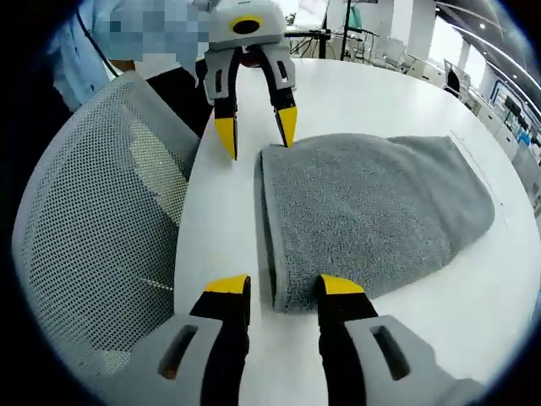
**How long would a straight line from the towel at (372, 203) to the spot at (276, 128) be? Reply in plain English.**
The distance is about 6.5 inches.

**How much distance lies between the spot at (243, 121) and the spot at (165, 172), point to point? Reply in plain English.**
~5.6 inches

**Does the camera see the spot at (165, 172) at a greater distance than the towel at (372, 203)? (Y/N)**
Y

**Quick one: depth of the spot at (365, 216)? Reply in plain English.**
The depth is 5.7 inches.

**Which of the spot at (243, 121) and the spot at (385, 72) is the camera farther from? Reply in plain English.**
The spot at (385, 72) lies farther out.

